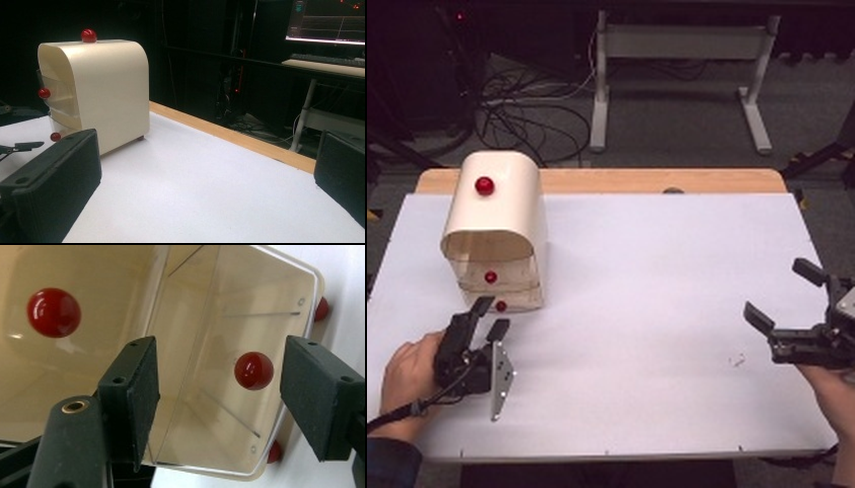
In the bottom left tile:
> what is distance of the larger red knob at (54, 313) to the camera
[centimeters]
9.2 cm
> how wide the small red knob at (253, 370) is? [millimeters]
17 mm
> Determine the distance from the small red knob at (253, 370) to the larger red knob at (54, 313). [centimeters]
8.0 cm
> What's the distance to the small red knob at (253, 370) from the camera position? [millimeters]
121 mm
